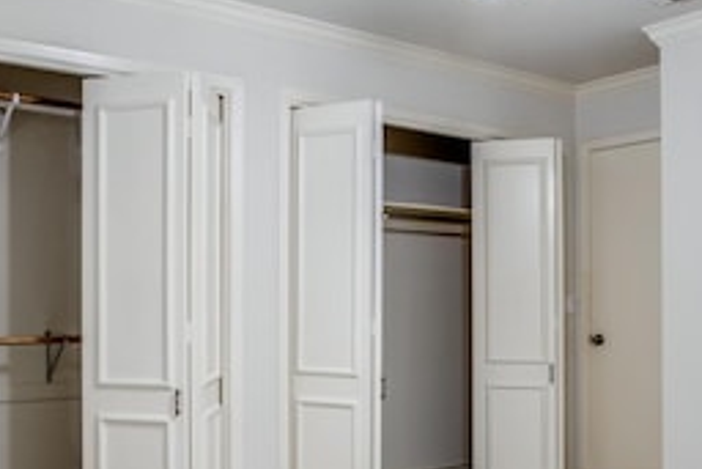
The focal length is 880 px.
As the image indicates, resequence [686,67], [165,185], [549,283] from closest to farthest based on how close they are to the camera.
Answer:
[165,185]
[686,67]
[549,283]

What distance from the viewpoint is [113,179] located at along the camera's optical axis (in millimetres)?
3757

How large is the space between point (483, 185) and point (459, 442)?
5.85 ft

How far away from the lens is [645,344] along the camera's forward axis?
5223mm

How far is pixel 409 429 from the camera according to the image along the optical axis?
557cm

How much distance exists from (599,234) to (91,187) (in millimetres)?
3172

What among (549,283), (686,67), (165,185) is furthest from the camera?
(549,283)

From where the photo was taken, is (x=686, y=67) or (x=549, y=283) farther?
(x=549, y=283)

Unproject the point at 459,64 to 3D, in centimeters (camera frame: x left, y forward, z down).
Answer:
(-62, 507, -96)

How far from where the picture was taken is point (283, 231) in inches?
169

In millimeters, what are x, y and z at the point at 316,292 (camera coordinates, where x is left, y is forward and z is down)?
(162, 4297, 287)

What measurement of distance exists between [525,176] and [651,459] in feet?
6.01

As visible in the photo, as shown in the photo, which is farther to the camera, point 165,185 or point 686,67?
point 686,67

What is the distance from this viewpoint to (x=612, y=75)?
17.8 feet

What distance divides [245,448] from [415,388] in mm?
1776

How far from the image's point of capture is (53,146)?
4450 millimetres

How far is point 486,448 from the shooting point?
16.8 ft

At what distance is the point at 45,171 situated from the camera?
4.43m

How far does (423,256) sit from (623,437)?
1677 mm

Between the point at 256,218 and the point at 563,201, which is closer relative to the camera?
the point at 256,218

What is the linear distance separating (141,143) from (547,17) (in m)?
2.03

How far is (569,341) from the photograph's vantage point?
5.54 m

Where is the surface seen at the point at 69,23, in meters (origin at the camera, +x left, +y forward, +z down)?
(1.17, 3.78, -0.88)
